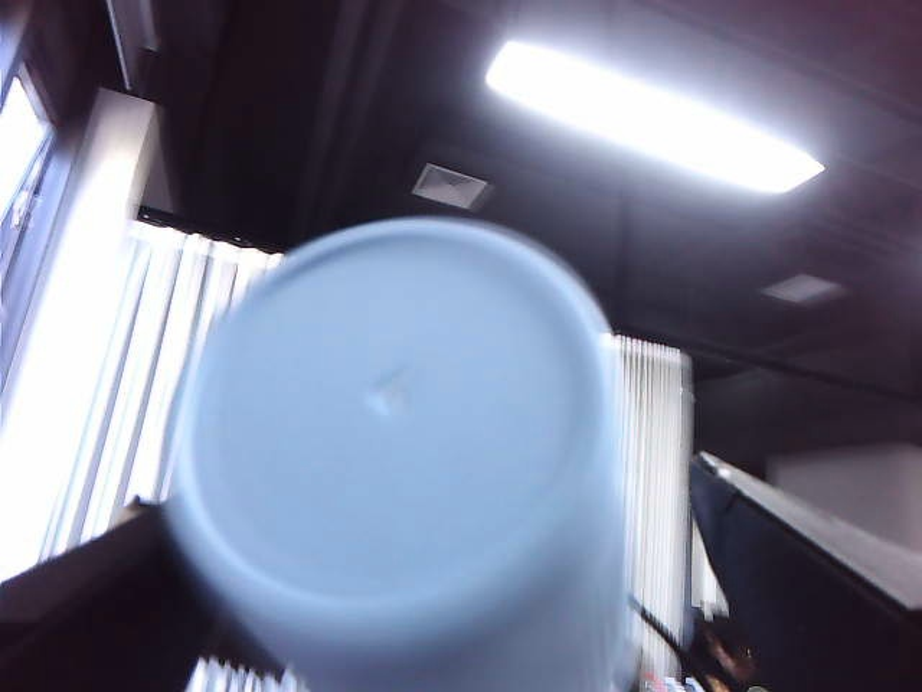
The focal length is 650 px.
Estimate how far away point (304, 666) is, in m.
0.080
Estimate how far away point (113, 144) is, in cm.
286.0
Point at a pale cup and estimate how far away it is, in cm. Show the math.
Position in the image: (391, 433)
Endpoints: (175, 455), (621, 455)
Apparent size = 621 - 175 = 446 px
True size ~ 5.9 cm
Depth = focal length * true size / apparent size = 650 * 5.9 / 446 = 8.6 cm
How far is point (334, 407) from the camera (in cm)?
8.9
